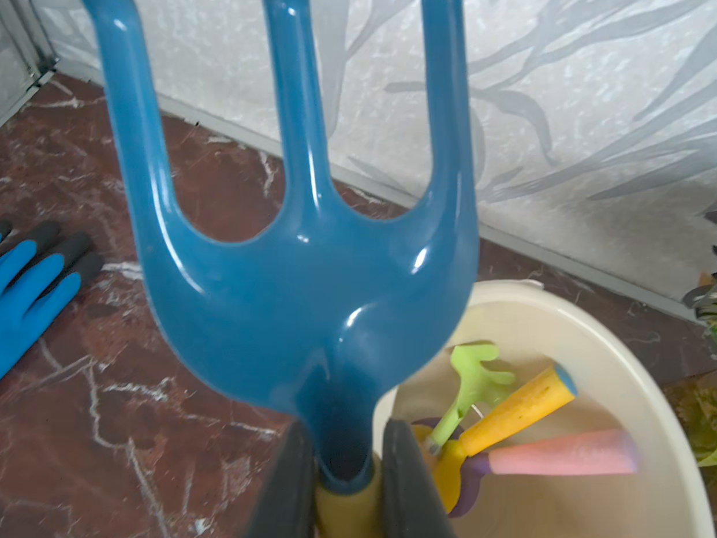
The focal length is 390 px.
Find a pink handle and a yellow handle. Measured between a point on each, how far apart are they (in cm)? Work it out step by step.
Pink handle: pixel (599, 452), depth ≈ 26.7 cm
Yellow handle: pixel (549, 392), depth ≈ 29.5 cm
Difference across the image ≈ 3.4 cm
Depth difference = 29.5 − 26.7 = 2.8 cm
Straight-line distance = √(difference across the image² + depth difference²) = √(3.4² + 2.8²) = 4.4 cm
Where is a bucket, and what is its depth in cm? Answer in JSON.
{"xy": [579, 522], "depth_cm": 29.3}
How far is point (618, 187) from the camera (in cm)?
45.3
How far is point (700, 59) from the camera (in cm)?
32.9
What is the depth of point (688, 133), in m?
0.381
